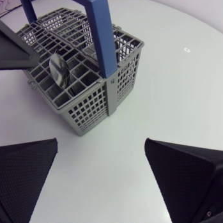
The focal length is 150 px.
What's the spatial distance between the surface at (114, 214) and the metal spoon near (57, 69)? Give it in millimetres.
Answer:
approximately 230 millimetres
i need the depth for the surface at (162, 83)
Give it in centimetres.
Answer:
approximately 29.6 centimetres
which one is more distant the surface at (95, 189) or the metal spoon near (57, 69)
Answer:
the surface at (95, 189)
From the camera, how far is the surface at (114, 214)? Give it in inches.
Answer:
approximately 7.7 inches
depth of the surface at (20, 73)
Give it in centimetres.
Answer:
approximately 32.3 centimetres
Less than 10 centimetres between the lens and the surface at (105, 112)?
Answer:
no
